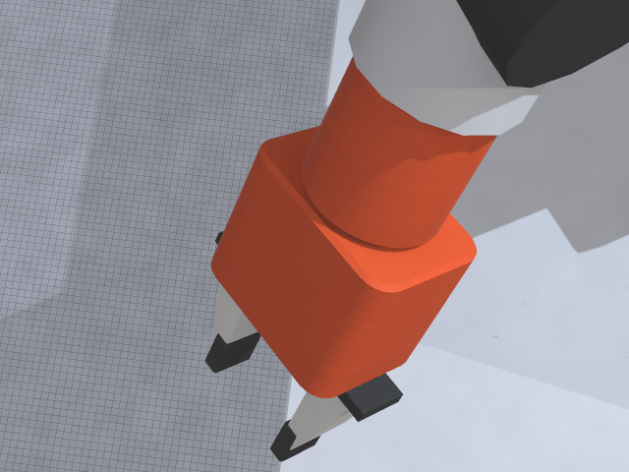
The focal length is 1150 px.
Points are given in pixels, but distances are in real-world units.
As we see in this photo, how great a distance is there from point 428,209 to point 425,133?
0.034m

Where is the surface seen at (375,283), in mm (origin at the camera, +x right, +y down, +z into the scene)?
(20, 15, 373)

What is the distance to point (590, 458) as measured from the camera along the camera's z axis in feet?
2.664

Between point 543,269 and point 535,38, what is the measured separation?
57.4 cm

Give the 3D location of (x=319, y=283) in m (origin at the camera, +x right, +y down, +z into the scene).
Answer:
(0.002, 0.016, 0.390)

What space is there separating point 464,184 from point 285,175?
0.202ft

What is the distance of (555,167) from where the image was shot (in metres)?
0.872

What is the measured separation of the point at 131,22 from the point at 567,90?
3.536 ft

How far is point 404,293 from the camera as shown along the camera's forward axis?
38.0cm

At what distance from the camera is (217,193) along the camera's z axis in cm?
174.6

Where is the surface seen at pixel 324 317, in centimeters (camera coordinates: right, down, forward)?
(0.4, 2.8, 39.3)

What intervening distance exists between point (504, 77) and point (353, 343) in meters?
0.119

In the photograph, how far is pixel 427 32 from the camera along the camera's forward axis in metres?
0.323

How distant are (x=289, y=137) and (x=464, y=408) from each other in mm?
458

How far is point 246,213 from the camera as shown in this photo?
16.16 inches

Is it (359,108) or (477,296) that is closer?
(359,108)

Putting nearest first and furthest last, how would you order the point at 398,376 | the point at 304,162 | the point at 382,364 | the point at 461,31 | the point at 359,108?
1. the point at 461,31
2. the point at 359,108
3. the point at 304,162
4. the point at 382,364
5. the point at 398,376

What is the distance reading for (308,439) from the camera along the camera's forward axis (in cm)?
44.9

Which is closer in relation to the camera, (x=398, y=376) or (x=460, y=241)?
(x=460, y=241)

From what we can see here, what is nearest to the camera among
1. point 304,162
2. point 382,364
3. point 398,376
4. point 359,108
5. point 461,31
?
point 461,31

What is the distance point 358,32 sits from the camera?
1.144 ft

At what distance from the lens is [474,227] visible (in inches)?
33.82

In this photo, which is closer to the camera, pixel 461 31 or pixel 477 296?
pixel 461 31
